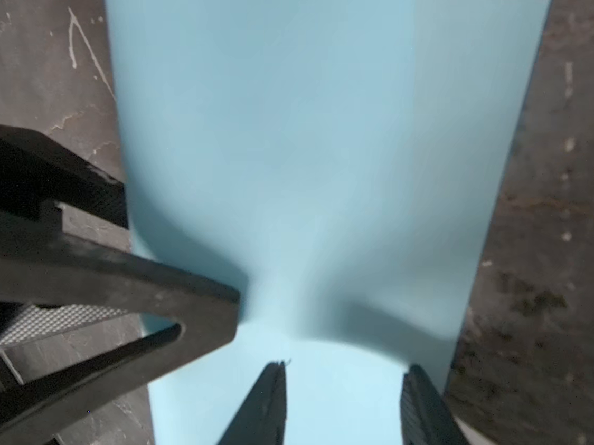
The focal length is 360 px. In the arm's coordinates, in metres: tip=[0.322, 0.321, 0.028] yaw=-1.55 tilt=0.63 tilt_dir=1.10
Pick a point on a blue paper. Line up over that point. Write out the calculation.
Blue paper: at (321, 92)
Where the gripper would land: (360, 357)
Gap right in the picture ≈ -0.009 m
Gap up in the picture ≈ 0.070 m
Picture right, in the arm's axes = (cos(yaw), sin(yaw)) = (cos(-1.55), sin(-1.55)) = (0.021, -1.000)
Picture up, in the arm's axes = (-sin(yaw), cos(yaw)) = (1.000, 0.021)
Move = gap right · picture right + gap up · picture up = -0.009 · (0.021, -1.000) + 0.070 · (1.000, 0.021) = (0.070, 0.010) m
Target = tip + move = (0.322, 0.321) + (0.070, 0.010) = (0.392, 0.331) m
Length of the move = √(0.070² + 0.010²) = 0.071 m
Already lined up (within 0.02 m)? 0.071 ≥ 0.02, so no
